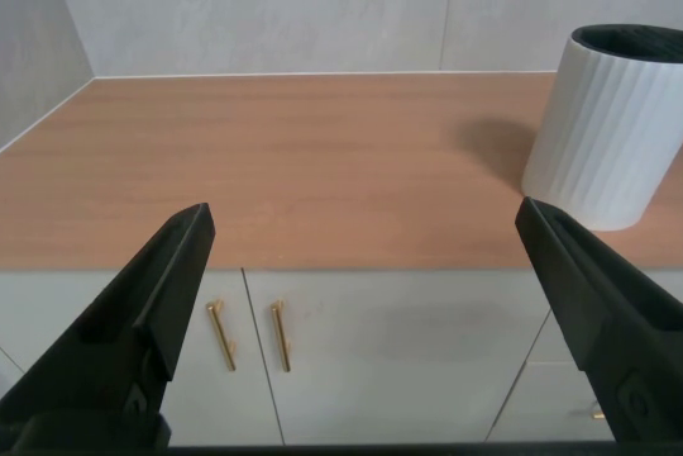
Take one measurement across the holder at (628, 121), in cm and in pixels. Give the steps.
Actual size ~ 14.7 cm
Edges: (555, 82), (680, 149)
Size in the image = sqrt((680 - 555)**2 + (149 - 82)**2) = 142 px
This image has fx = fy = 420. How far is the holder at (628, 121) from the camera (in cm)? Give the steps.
Depth = focal length * actual size / size in the image = 420 * 14.7 / 142 = 43.5 cm
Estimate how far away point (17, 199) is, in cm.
55.8
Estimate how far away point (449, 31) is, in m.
0.87
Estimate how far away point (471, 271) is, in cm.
48.8
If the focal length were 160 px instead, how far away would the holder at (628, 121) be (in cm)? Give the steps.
Depth = focal length * actual size / size in the image = 160 * 14.7 / 142 = 16.6 cm
